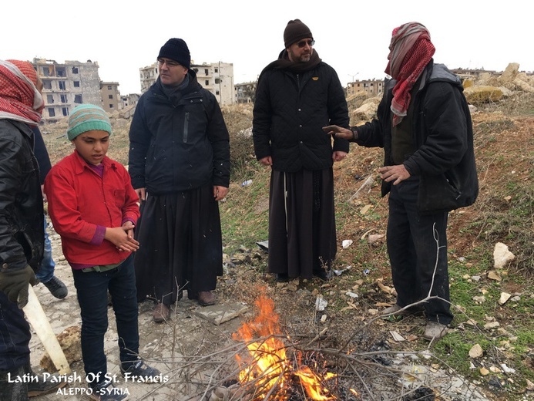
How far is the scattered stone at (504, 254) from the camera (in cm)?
380.5
